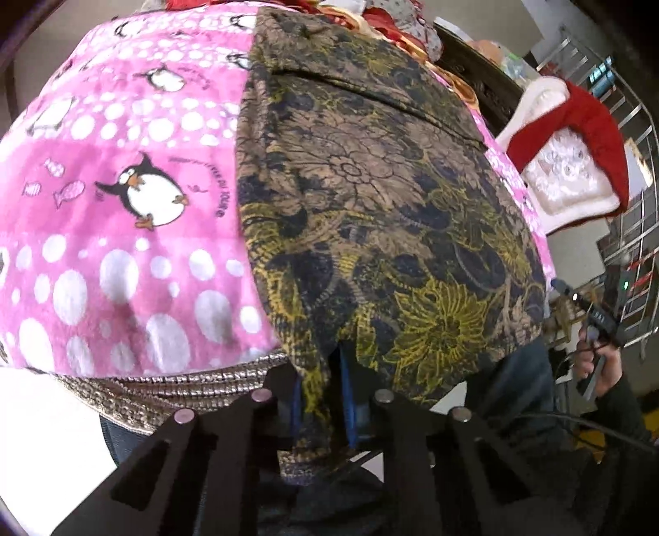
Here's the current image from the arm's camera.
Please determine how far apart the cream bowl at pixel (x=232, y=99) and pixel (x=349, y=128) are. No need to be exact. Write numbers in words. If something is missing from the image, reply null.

null

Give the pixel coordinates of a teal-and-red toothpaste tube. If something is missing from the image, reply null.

null

